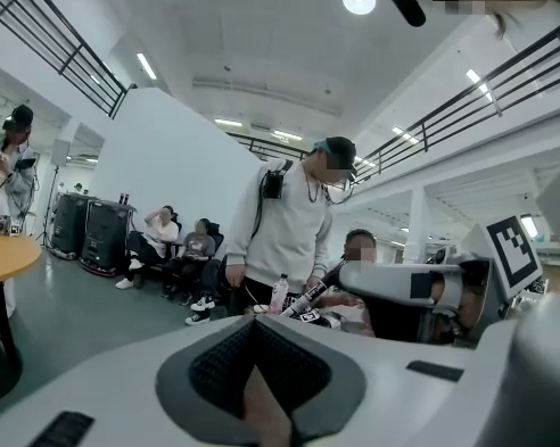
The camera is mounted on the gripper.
Q: Depth reading at pixel (146, 146)? Use m.
A: 2.43
Q: Where along the depth axis is pixel (134, 304), counting from the camera? Use m.
A: 1.41
Q: Estimate depth: pixel (390, 221). Use m.
A: 4.62
